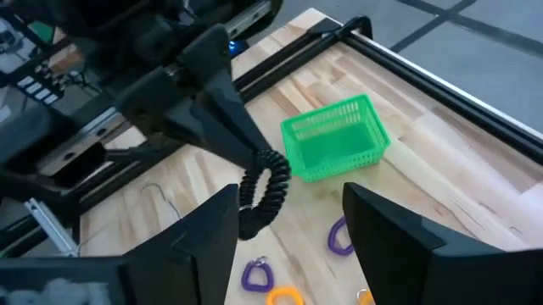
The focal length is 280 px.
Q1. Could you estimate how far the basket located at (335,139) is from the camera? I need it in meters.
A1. around 0.491 meters

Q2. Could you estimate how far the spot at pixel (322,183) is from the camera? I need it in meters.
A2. around 0.455 meters

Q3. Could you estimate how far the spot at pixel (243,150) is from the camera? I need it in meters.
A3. around 0.143 meters

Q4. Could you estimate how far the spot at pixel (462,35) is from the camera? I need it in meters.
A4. around 1.616 meters

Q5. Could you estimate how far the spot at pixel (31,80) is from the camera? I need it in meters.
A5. around 1.368 meters

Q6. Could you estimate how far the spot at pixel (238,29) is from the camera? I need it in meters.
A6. around 0.175 meters

